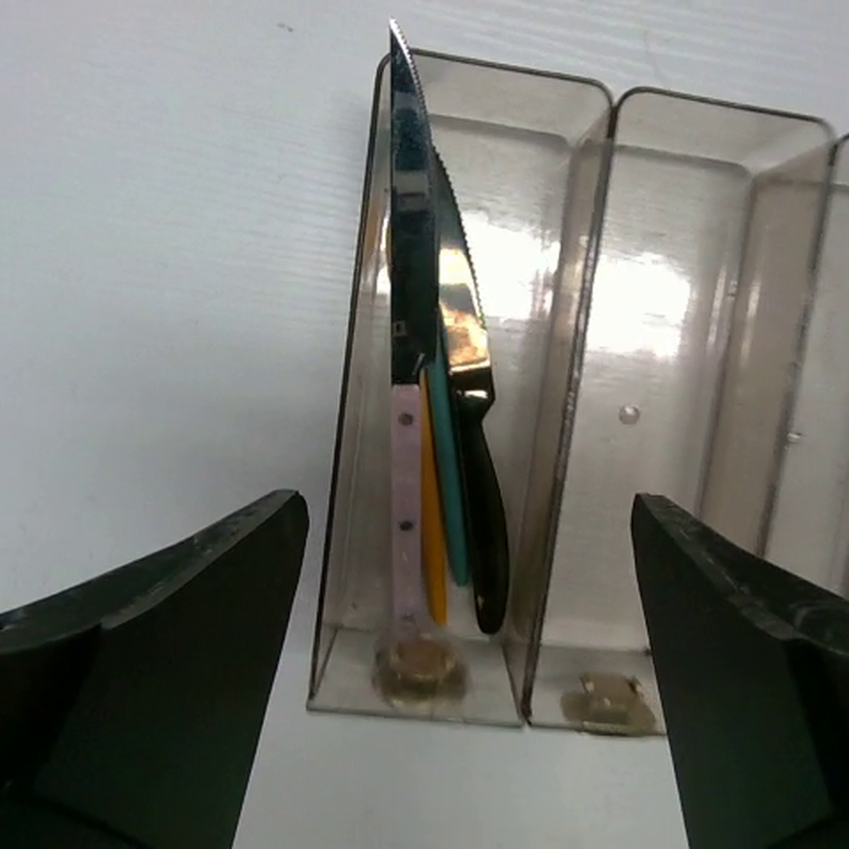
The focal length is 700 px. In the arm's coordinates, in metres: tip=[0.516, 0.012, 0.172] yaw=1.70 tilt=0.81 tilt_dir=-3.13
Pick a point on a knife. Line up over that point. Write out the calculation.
Knife: at (462, 317)
Spot straight below the gripper: (440, 444)
Offset right in the image ≈ 0.009 m
Offset up in the image ≈ 0.052 m
Image right, in the arm's axes = (cos(yaw), sin(yaw)) = (cos(1.70), sin(1.70)) = (-0.129, 0.992)
Image up, in the arm's axes = (-sin(yaw), cos(yaw)) = (-0.992, -0.129)
Move = offset right × image right + offset up × image up = 0.009 × (-0.129, 0.992) + 0.052 × (-0.992, -0.129) = (-0.053, 0.002) m
Goal = tip + move = (0.516, 0.012) + (-0.053, 0.002) = (0.463, 0.014) m
Distance to move = √((-0.053)² + 0.002²) = 0.053 m
Lined up before moving (within 0.02 m)? 0.053 ≥ 0.02, so no
